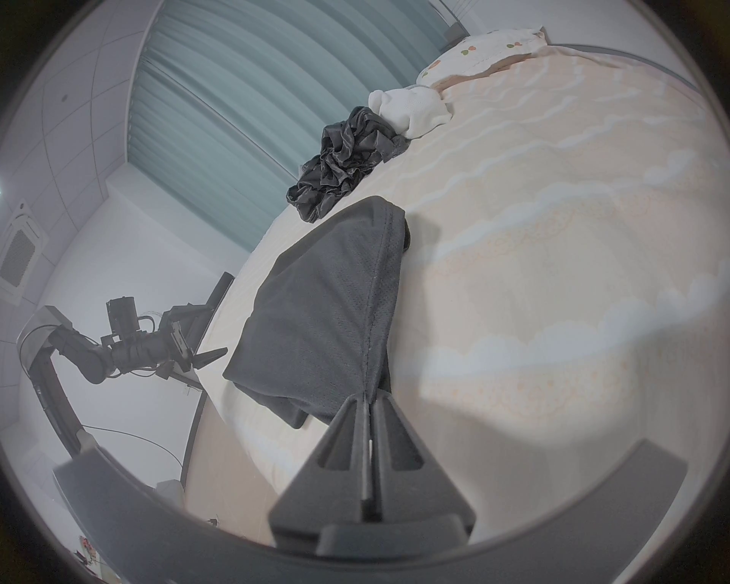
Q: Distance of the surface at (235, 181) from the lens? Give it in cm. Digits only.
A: 168.0
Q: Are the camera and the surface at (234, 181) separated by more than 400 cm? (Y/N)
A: N.
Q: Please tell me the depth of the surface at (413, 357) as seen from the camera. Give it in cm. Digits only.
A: 10.2
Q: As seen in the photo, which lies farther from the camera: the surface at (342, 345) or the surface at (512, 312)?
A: surface at (342, 345)
